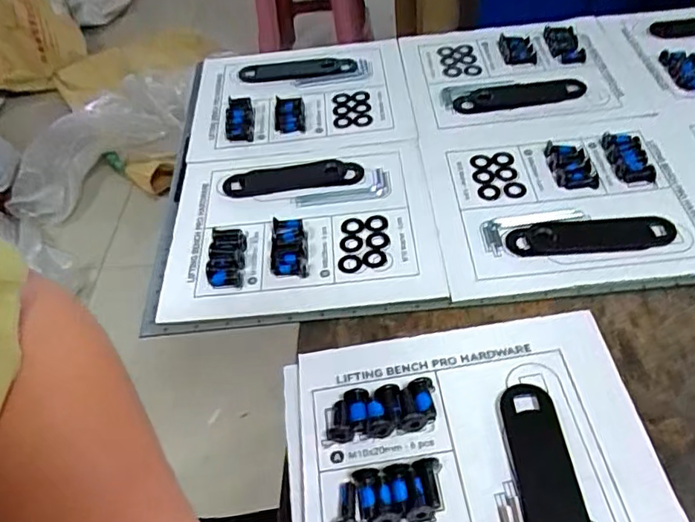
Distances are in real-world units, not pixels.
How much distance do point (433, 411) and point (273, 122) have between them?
1.237 feet

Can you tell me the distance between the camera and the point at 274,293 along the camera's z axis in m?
0.463

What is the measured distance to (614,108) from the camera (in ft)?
1.873

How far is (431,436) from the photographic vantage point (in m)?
0.334

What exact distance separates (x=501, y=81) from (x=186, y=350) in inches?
34.04

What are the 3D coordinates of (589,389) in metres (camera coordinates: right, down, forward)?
(0.141, 0.075, 0.340)

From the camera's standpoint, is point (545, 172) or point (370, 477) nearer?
point (370, 477)

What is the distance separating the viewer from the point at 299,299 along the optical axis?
1.492ft

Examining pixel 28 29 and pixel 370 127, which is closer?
pixel 370 127

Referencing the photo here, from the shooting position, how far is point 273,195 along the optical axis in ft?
1.761

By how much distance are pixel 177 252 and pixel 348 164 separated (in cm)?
17.3

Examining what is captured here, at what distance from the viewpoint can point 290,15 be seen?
2059 millimetres

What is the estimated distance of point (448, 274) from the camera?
45.3 centimetres

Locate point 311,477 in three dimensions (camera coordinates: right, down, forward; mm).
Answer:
(-20, 122, 329)

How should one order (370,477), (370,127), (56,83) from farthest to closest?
(56,83) → (370,127) → (370,477)

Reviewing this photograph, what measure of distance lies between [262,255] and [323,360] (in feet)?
0.455

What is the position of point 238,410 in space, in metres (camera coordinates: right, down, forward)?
(-0.227, 0.311, 1.218)

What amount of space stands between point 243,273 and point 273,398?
0.774 metres

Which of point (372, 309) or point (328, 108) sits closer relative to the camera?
point (372, 309)

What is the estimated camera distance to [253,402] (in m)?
1.208

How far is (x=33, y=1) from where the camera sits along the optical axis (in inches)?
79.70

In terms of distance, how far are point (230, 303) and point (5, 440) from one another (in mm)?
241

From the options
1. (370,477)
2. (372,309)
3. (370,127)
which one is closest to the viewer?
(370,477)
